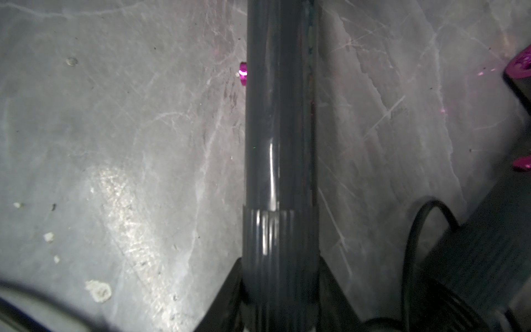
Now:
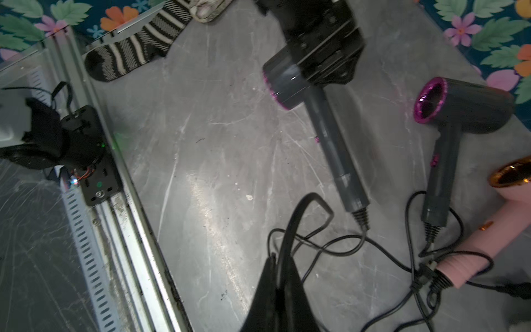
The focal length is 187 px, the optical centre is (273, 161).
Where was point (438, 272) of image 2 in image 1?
out of view
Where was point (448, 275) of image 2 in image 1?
out of view
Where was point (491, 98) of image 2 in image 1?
out of view
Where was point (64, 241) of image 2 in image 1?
out of view
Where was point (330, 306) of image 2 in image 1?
out of view
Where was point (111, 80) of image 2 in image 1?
out of view
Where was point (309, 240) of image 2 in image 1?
out of view
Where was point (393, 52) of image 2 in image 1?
out of view
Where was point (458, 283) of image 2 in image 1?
out of view
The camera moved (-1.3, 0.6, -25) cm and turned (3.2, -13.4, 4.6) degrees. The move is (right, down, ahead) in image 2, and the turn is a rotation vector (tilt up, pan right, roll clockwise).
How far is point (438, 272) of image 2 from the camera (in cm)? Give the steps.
Same point in image 1: out of view, so can't triangulate
Depth by eye: about 30.2 cm
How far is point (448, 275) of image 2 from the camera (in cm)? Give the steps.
Same point in image 1: out of view, so can't triangulate
Depth by eye: about 28.8 cm
